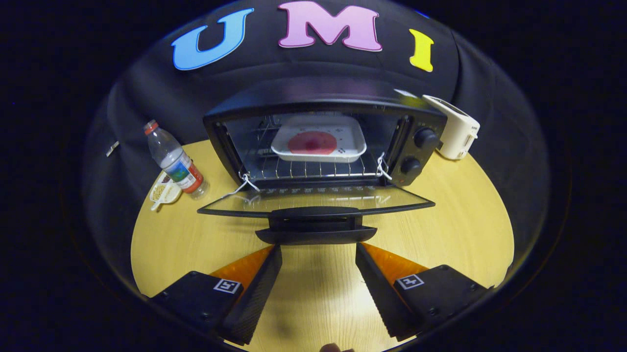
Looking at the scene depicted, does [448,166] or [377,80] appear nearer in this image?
[448,166]

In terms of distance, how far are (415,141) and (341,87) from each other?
13.8cm

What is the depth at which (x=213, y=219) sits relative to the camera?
26.0 centimetres

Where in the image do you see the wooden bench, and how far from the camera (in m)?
(441,215), 0.251 m

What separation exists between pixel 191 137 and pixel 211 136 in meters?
0.542

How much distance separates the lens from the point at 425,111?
14.7 centimetres

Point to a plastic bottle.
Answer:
(174, 158)

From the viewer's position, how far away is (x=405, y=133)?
0.597 ft

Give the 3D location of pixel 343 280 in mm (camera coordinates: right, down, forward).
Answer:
(37, 163, 190)

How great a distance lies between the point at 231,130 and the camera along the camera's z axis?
193mm

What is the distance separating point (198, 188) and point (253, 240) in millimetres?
188

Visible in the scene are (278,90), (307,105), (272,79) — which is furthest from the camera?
(272,79)

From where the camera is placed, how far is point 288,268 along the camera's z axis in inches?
8.13

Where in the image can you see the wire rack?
(308, 168)

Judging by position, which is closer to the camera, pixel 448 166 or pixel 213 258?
pixel 213 258

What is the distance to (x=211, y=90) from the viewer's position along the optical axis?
15.07 inches

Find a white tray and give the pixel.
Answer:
[319,138]

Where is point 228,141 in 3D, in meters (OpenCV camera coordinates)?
(-0.124, -0.066, 0.192)

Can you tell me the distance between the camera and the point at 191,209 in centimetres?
27.1

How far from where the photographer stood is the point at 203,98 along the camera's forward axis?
0.392m

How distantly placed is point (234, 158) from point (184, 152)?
5.46 inches
